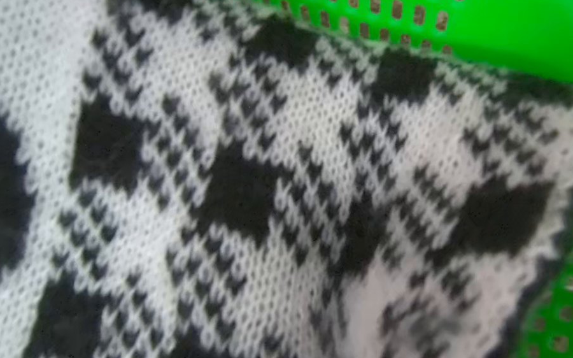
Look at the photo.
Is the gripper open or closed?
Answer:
The gripper can't be seen in this photo, so there is no way to tell.
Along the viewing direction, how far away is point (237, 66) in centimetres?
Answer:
13.1 centimeters
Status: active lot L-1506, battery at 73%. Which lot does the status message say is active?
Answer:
The active lot is L-1506.
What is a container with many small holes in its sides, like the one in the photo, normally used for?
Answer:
It is normally used for holding and carrying things.
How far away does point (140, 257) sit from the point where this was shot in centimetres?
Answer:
13.2 centimeters
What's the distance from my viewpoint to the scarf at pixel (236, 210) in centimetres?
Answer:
12.8 centimeters
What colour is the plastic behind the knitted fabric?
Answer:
Bright green
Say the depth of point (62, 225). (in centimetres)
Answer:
13.7 centimeters
